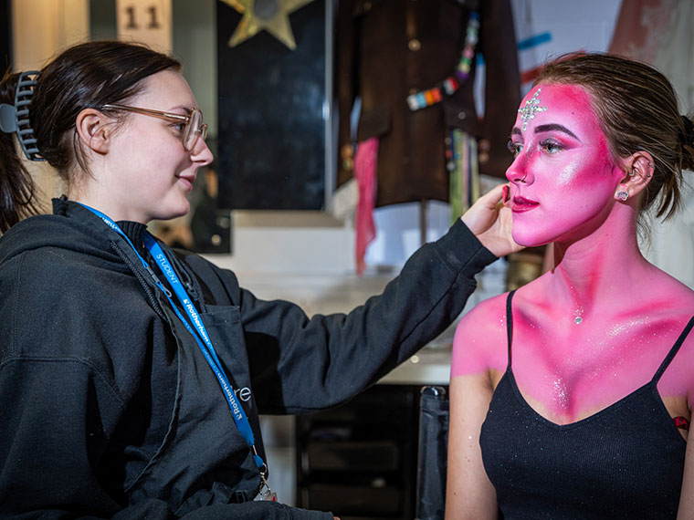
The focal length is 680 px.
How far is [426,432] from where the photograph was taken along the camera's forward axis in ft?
4.46

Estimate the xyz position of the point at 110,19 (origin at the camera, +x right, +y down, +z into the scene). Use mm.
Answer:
(-976, -995, 2799)

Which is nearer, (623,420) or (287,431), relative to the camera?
(623,420)

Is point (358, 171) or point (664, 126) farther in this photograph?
point (358, 171)

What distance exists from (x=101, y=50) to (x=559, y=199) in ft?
2.74

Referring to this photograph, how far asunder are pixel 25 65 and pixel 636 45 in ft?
7.87

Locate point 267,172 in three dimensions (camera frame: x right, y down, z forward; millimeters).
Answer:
(-320, -350, 2715)

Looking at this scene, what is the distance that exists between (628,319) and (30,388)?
0.95 metres

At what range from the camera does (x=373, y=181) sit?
2.56 m

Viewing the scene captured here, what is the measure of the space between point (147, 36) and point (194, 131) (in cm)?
170

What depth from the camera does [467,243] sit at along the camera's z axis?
4.36 ft

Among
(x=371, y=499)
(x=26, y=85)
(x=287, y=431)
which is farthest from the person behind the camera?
(x=287, y=431)

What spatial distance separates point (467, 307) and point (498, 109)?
853 millimetres

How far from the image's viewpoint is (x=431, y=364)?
7.56ft

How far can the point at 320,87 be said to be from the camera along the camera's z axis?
2.68 m

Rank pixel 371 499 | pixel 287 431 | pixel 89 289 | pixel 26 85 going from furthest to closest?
1. pixel 287 431
2. pixel 371 499
3. pixel 26 85
4. pixel 89 289

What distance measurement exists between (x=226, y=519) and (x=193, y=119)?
69 centimetres

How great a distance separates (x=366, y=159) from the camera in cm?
257

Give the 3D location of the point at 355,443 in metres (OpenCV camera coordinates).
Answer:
(0.03, 0.65, 2.41)

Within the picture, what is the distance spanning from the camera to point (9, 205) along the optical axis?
129cm

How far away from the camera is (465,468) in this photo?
1270 mm

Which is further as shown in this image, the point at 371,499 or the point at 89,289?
the point at 371,499

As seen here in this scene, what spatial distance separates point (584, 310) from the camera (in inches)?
47.2
